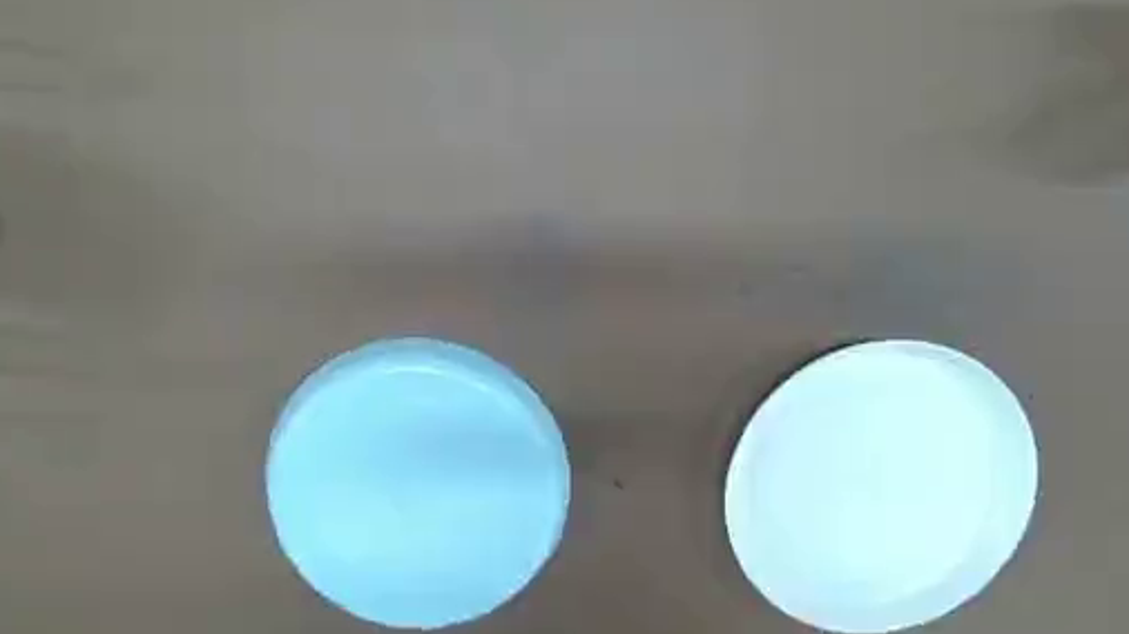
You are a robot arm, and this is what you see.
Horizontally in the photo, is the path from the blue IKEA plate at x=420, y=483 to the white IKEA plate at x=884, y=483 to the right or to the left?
right
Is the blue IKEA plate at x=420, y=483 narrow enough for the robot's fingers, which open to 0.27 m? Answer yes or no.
yes
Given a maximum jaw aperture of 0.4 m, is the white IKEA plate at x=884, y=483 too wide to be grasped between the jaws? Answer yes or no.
no
